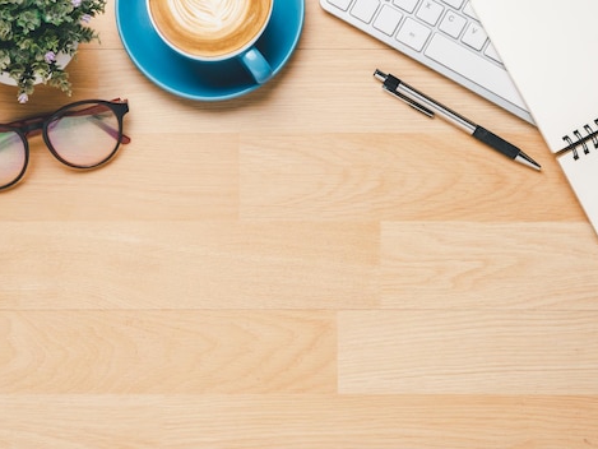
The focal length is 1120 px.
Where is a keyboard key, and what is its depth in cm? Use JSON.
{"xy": [473, 68], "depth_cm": 82.4}
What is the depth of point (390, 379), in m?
0.830
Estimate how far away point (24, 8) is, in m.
0.757
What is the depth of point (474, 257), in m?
0.831
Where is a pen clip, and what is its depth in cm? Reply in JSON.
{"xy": [409, 102], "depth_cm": 82.8}
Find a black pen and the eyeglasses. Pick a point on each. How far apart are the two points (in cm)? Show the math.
Black pen: pixel (452, 117), depth ≈ 82.5 cm
Eyeglasses: pixel (59, 133), depth ≈ 83.1 cm
Gap in the image plane ≈ 28.9 cm
Depth gap = 83.1 − 82.5 = 0.6 cm
Distance = √(gap in the image plane² + depth gap²) = √(28.9² + 0.6²) = 28.9 cm
